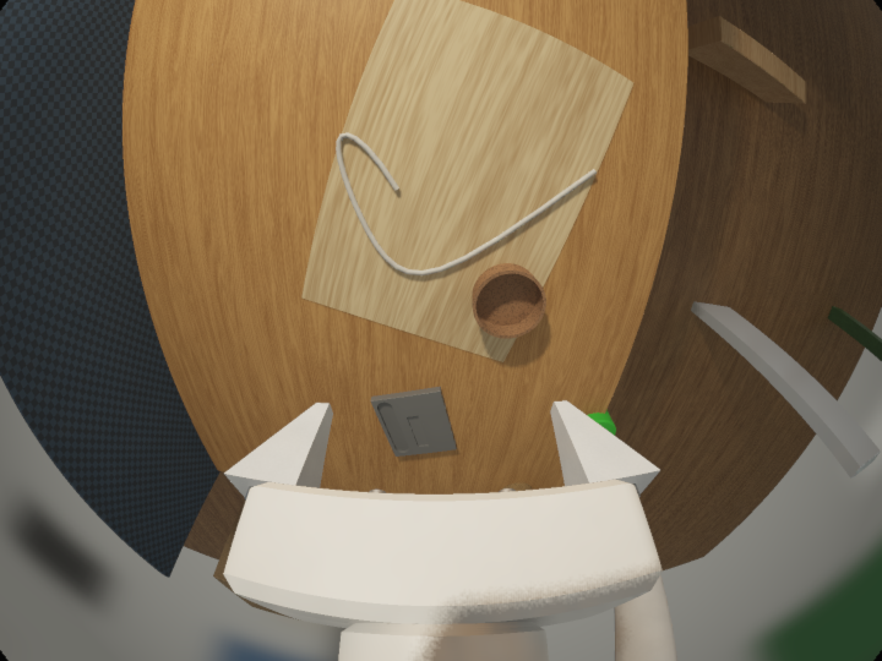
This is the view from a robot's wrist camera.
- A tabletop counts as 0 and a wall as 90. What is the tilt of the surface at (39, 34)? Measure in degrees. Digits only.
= 90
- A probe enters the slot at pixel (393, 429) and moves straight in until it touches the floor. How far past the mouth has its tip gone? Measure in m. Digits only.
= 0.006
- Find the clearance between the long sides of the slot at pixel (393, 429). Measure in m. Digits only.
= 0.024
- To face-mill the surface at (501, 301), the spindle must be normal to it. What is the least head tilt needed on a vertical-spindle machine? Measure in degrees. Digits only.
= 0
